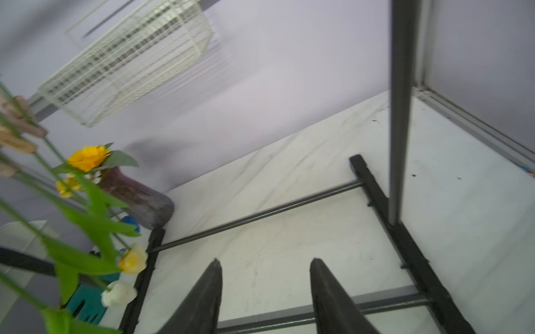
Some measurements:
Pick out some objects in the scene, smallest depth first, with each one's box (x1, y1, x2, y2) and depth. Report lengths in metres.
1. black metal rack: [120, 0, 475, 334], 0.236 m
2. yellow flower: [67, 146, 111, 172], 0.412 m
3. glass vase: [98, 167, 174, 230], 0.546 m

